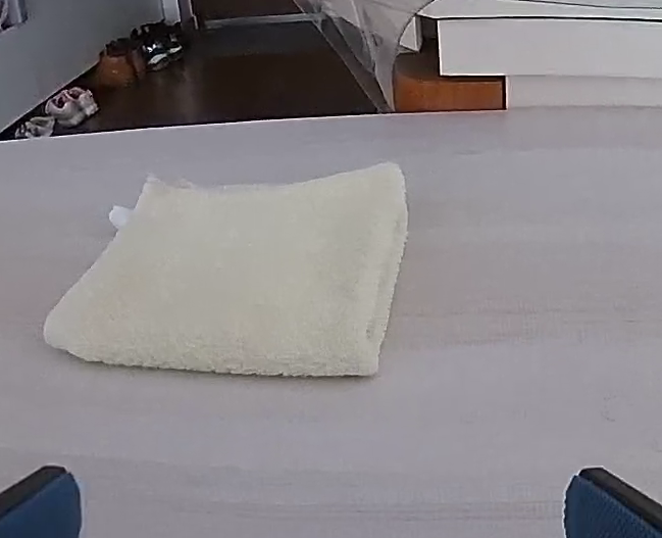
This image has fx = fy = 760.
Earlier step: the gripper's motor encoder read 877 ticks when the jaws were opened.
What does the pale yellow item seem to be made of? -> Fluffy terry fabric
Determine the distance from pixel column 10, row 369 to the towel @ column 240, row 273. (in centimeters) -> 11.1 centimeters
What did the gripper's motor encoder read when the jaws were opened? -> 877 ticks
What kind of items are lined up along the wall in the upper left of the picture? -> Shoes
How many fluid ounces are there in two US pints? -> There are 32 US fluid ounces in two US pints.
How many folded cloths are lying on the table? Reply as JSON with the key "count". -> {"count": 1}
